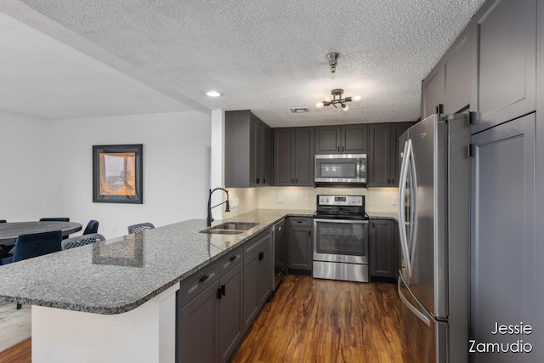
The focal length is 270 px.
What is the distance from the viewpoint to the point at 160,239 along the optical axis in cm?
218

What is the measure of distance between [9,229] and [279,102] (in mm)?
3630

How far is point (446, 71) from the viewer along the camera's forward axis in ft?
5.80

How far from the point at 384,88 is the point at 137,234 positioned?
260cm

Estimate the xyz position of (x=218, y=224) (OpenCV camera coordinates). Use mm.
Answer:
(-586, 469, 2998)

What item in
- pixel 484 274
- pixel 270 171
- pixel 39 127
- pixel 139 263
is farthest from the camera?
pixel 39 127

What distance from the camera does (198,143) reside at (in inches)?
183

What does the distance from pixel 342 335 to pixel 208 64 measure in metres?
2.55

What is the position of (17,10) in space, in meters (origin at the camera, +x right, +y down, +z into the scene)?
(-1.48, -0.99, 1.58)

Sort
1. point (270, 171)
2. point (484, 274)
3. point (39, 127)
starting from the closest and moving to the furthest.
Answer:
point (484, 274) < point (270, 171) < point (39, 127)

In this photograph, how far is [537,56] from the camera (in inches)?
37.0

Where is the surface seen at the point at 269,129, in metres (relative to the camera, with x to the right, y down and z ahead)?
(-0.05, -0.82, 4.30)

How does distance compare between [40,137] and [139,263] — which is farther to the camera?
[40,137]

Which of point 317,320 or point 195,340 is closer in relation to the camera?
point 195,340

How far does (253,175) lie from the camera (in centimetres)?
359

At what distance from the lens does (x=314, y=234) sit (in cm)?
392

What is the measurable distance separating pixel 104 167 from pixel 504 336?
5.68 metres

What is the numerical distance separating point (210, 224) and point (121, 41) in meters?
1.81

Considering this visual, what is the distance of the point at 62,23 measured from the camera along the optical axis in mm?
1464

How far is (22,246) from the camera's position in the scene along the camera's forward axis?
268cm

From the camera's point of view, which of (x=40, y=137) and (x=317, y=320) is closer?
(x=317, y=320)

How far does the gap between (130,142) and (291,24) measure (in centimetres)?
436

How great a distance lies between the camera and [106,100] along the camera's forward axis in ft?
13.2
